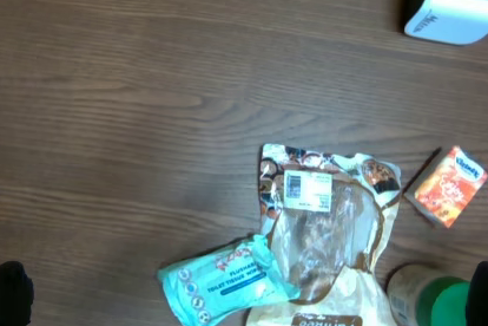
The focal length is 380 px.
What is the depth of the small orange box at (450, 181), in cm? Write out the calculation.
Real size ≈ 7.9 cm
Endpoints: (423, 214), (471, 158)
Size in pixels = √((471 - 423)² + (214 - 158)²) = 74 px
Distance from the camera = focal length × real size / size in pixels = 380 × 7.9 / 74 = 40.6 cm
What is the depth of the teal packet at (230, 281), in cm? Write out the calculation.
Real size ≈ 11.3 cm
Endpoints: (171, 307), (276, 263)
Size in pixels = √((276 - 171)² + (307 - 263)²) = 114 px
Distance from the camera = focal length × real size / size in pixels = 380 × 11.3 / 114 = 37.7 cm
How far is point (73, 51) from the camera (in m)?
0.420
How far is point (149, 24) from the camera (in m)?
0.429
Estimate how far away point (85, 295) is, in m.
0.395
